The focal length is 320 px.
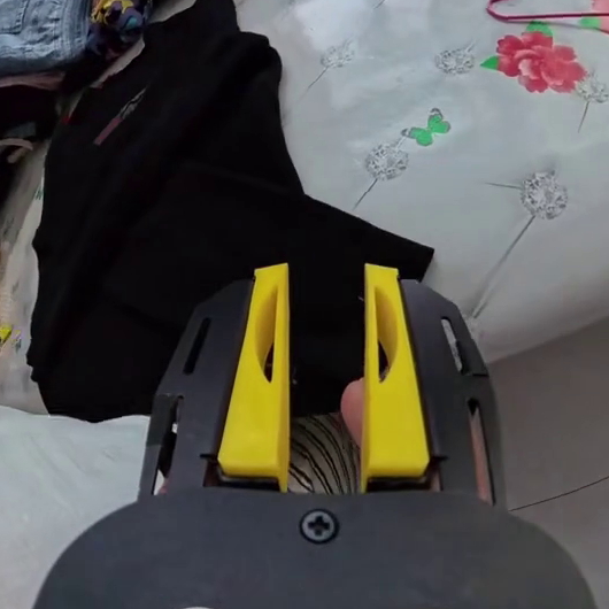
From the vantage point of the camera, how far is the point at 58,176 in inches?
20.50

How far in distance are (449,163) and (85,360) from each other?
1.812 feet

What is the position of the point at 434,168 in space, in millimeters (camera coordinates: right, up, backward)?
(118, 121, -258)

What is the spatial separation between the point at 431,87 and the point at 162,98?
0.417 meters

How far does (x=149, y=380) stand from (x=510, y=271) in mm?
414

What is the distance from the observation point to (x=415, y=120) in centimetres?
26.9

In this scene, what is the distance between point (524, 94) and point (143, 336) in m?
0.515

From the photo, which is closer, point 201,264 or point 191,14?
point 201,264

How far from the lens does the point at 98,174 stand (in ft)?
1.541

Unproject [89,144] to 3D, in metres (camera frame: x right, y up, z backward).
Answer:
(-0.452, 0.323, -0.526)

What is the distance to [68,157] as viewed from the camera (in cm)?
52.5

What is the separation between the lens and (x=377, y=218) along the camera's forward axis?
10.84 inches

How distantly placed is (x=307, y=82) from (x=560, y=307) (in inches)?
14.08

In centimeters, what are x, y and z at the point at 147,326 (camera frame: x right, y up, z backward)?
(-20.0, -3.1, -38.4)

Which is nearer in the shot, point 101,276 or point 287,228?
point 287,228

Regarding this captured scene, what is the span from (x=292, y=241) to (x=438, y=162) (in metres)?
0.156

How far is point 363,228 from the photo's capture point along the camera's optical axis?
0.275 m

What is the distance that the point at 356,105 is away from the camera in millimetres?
296

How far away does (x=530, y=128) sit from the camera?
22.2 centimetres

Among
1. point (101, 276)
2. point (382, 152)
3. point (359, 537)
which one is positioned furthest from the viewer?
point (101, 276)

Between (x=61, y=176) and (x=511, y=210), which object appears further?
(x=61, y=176)

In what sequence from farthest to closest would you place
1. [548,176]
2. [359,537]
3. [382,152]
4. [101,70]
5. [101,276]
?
[101,70], [101,276], [382,152], [548,176], [359,537]

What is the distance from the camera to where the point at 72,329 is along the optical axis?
0.454 meters
